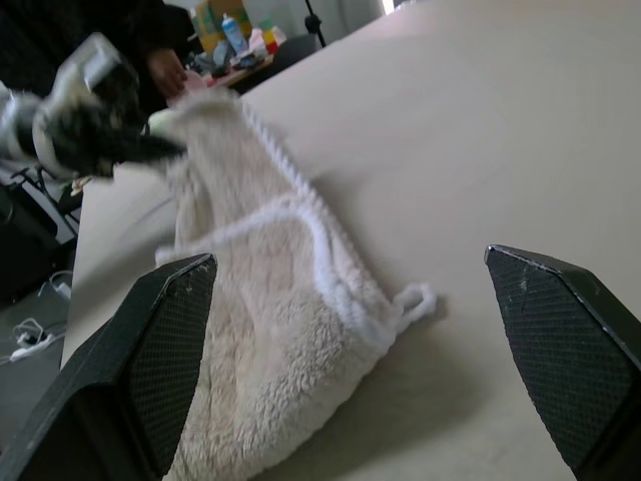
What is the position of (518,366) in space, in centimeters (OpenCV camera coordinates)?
(4.6, 2.9, 8.9)

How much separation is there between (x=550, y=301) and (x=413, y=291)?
0.395 ft

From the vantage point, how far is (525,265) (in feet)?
0.274

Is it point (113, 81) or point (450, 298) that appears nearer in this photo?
point (450, 298)

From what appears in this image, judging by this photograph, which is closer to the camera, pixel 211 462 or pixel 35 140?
pixel 211 462

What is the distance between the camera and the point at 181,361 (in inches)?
3.01

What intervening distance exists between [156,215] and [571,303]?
17.36 inches

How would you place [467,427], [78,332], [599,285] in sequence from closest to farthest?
[599,285], [467,427], [78,332]

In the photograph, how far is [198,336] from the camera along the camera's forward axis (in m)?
0.088

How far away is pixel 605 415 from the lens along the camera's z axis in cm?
6.1

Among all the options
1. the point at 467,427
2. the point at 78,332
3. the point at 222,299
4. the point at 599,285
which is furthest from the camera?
the point at 78,332

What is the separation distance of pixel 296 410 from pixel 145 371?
0.095 m

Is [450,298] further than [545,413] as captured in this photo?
Yes

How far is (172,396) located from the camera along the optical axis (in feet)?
0.235

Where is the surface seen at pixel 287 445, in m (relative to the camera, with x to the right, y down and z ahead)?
(-0.010, 0.077, 0.148)

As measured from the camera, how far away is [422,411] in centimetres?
15.3

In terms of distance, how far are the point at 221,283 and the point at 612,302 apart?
0.214m

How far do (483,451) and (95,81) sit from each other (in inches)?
13.95

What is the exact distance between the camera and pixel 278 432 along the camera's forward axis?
0.145 m

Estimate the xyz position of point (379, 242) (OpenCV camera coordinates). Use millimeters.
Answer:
(38, 2, 241)

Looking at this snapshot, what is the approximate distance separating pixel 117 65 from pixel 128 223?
8.02 inches

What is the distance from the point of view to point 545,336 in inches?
3.03

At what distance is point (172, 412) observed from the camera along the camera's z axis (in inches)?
2.81
